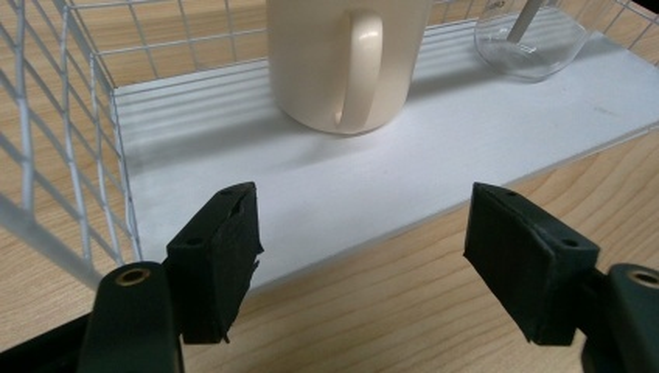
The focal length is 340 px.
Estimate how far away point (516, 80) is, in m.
0.240
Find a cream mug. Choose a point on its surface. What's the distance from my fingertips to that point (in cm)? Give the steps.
Where the fingertips would meet: at (360, 205), depth ≈ 11.2 cm
Cream mug: at (319, 94), depth ≈ 16.7 cm
Ahead = object depth − fingertip depth = 16.7 − 11.2 = 5.5 cm
Right of the fingertips ≈ -1.5 cm
Down from the fingertips ≈ -5.2 cm
Total distance = √(ahead² + right² + down²) = √(5.5² + (-1.5)² + (-5.2)²) = 7.7 cm
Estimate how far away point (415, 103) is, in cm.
21.6
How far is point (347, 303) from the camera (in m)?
0.157
